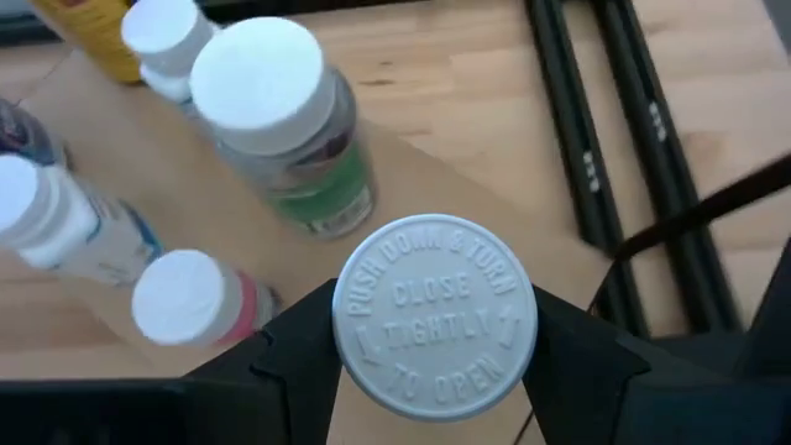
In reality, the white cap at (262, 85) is 4.7cm wide.
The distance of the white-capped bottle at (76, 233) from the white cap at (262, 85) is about 12.8cm.
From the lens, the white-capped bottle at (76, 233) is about 19.1cm away.
